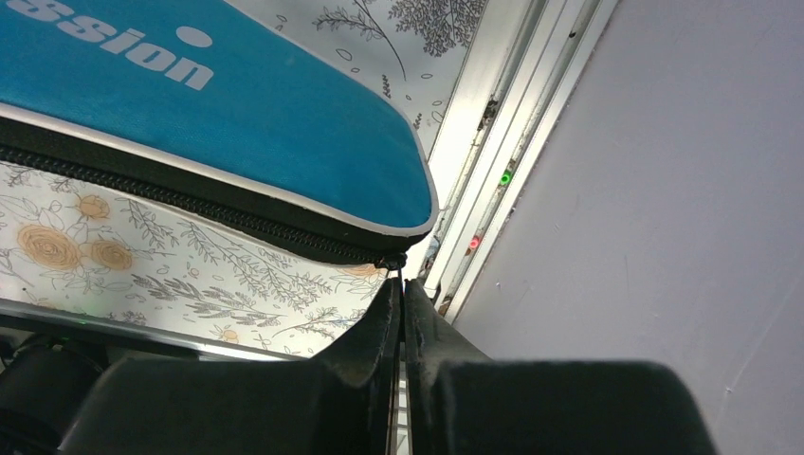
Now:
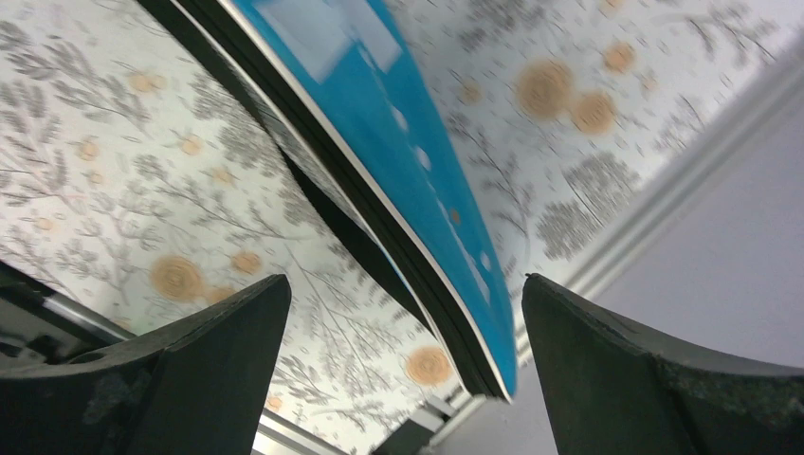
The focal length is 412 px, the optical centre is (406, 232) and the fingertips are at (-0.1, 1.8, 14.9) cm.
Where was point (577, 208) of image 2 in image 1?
out of view
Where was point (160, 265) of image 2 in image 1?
[24, 240]
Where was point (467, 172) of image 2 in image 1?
out of view
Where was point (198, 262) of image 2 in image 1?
[51, 224]
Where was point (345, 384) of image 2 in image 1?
[282, 299]
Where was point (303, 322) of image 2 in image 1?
[196, 250]
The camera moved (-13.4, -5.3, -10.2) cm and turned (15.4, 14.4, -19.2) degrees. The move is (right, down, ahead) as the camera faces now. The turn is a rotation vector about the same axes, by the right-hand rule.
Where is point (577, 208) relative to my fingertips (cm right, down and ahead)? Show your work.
In image 1: out of view, so can't triangulate
Depth: about 31.5 cm
Right of the camera = (x - centre x) * depth / focal length = (577 - 406) * 31.5 / 412 = 13.1 cm
Down from the camera = (y - centre y) * depth / focal length = (208 - 232) * 31.5 / 412 = -1.8 cm
Offset = (right, down, depth) - fingertips = (13.1, -1.8, 31.5) - (-0.1, 1.8, 14.9) = (13.2, -3.6, 16.6) cm
Is that point where the fingertips would close? no
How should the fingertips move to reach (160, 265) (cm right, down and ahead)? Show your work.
In image 1: (24, 240)
Lens distortion: small
With the camera's turn undone = (24, 240) rotated by (-15.4, -14.4, 19.2) degrees = (-223, 180)
Shift in x = -223 - 160 = -383 px
Pixels from centre = -223 - 406 = -629 px
Depth = (focal length * move right - pixels from centre * move ahead) / shift = (412 * (-13.4) - (-629) * (-10.2)) / (-383) = (-5520.8 - 6415.8) / (-383) = -11936.6 / (-383) = 31.2 cm
Right of the camera: about -18.8 cm
Down from the camera: about 2.6 cm
Offset = (right, down, depth) - fingertips = (-18.8, 2.6, 31.2) - (-0.1, 1.8, 14.9) = (-18.7, 0.8, 16.3) cm
Is that point where the fingertips would close? no
